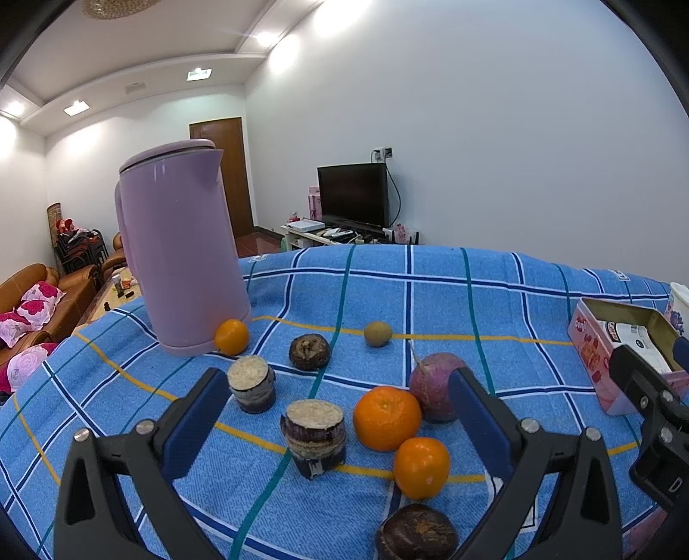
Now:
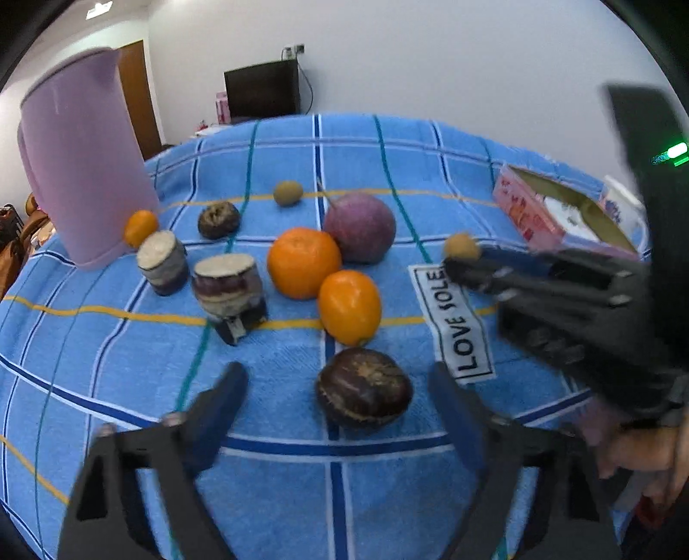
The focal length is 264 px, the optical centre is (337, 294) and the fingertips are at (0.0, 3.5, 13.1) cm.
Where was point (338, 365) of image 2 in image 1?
[400, 521]
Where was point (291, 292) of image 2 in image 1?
[371, 444]
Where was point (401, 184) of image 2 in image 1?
[484, 329]
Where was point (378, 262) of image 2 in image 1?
[454, 420]
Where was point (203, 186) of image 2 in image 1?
[296, 306]
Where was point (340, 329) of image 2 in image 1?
[409, 486]
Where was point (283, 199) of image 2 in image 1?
[373, 340]
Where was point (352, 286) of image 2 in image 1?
[427, 452]
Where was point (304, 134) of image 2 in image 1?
[397, 269]
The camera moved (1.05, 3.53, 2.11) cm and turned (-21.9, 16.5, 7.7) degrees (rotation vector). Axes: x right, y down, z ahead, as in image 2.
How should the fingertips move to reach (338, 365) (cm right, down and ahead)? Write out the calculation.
Match in image 1: (400, 521)
Lens distortion: too large to triangulate
Depth by eye ≈ 10.7 cm
Right of the camera = (x - centre x) × depth / focal length = (338 - 337) × 10.7 / 264 = 0.0 cm
Down from the camera = (y - centre y) × depth / focal length = (365 - 294) × 10.7 / 264 = 2.9 cm
Offset = (right, down, depth) - fingertips = (0.0, 2.9, 10.7) - (0.0, 3.5, 13.1) = (0.0, -0.6, -2.4) cm
Is that point where the fingertips would close? maybe
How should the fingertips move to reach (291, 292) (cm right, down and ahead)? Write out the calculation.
Match in image 1: (371, 444)
Lens distortion: too large to triangulate
Depth by eye ≈ 15.1 cm
Right of the camera = (x - centre x) × depth / focal length = (291 - 337) × 15.1 / 264 = -2.6 cm
Down from the camera = (y - centre y) × depth / focal length = (292 - 294) × 15.1 / 264 = -0.1 cm
Offset = (right, down, depth) - fingertips = (-2.6, -0.1, 15.1) - (0.0, 3.5, 13.1) = (-2.6, -3.6, 2.0) cm
Is that point where the fingertips would close? no
